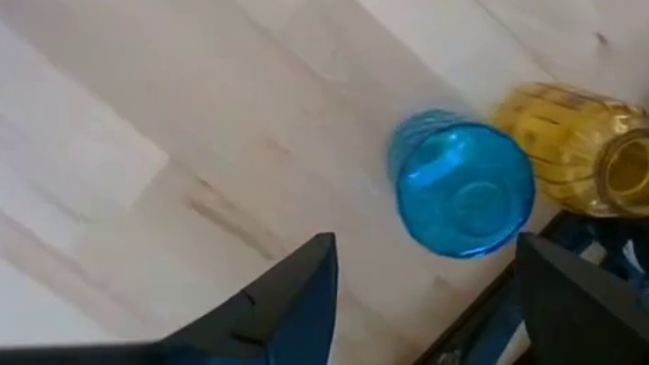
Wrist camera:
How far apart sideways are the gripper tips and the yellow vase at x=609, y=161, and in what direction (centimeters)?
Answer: right: 8.0 cm
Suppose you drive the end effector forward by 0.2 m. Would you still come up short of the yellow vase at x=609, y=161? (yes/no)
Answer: no
